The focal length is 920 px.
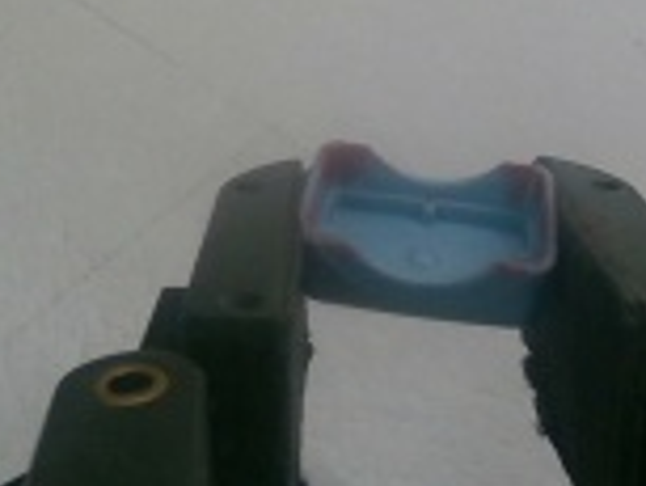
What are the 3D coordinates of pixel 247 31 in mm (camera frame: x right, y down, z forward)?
(-17, -48, 206)

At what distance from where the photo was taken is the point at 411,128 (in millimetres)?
193

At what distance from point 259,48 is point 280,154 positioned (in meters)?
0.03

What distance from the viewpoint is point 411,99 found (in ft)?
0.65

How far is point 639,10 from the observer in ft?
0.75

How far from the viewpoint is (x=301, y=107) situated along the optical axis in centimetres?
19.2

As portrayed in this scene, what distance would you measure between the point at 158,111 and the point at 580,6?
111mm

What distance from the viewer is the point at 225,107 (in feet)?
0.62

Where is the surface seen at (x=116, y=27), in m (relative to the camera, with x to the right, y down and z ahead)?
(-0.046, -0.048, 0.201)

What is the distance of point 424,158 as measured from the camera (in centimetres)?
18.7

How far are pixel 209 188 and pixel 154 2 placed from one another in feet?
0.19

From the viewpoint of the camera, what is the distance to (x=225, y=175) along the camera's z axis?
0.585 ft

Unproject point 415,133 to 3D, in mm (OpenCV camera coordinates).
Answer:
(20, -23, 192)

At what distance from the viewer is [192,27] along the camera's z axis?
0.20 meters

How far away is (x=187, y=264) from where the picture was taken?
0.17 m
